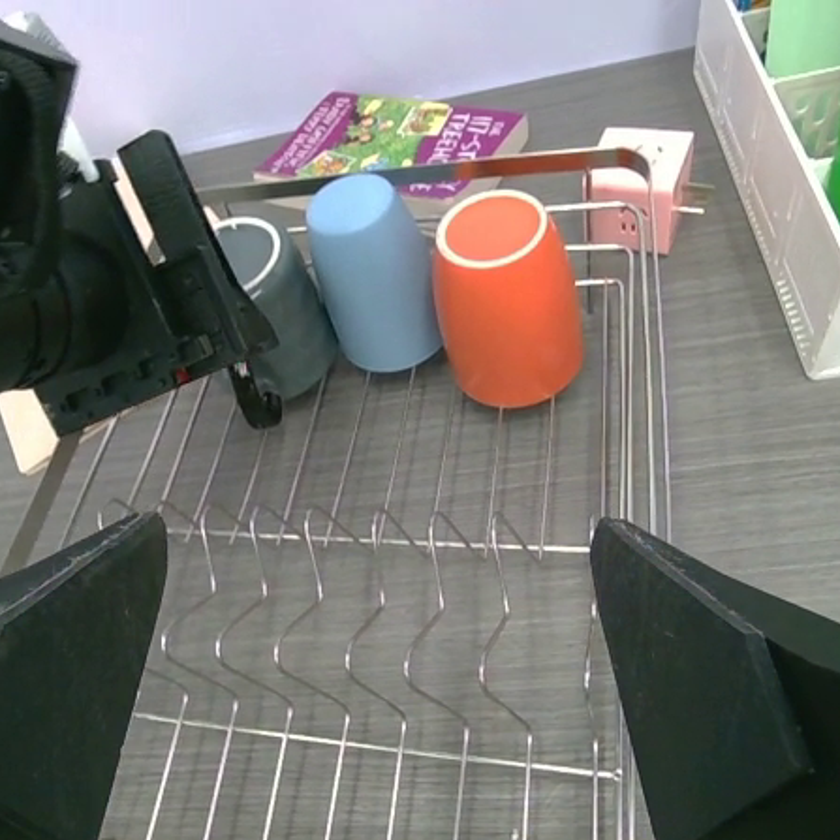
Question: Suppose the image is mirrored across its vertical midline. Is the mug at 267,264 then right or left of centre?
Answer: Right.

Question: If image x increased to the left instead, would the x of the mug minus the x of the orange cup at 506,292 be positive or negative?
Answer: Positive.

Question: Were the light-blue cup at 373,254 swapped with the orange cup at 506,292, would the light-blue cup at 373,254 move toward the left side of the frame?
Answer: No.

